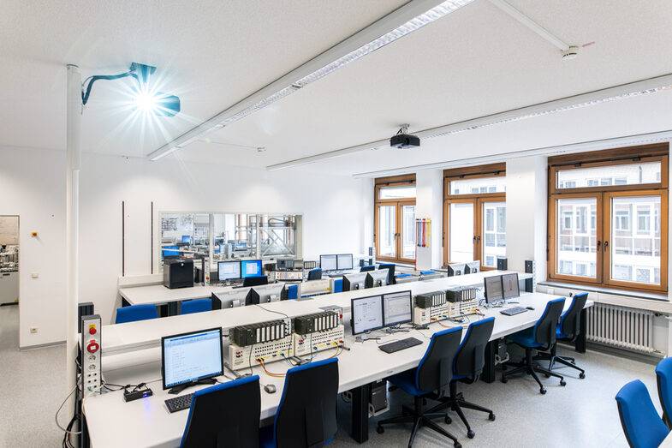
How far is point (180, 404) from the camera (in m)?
2.238
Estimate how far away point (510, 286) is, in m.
5.258
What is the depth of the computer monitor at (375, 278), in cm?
537.1
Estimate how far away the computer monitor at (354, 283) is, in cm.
508.6
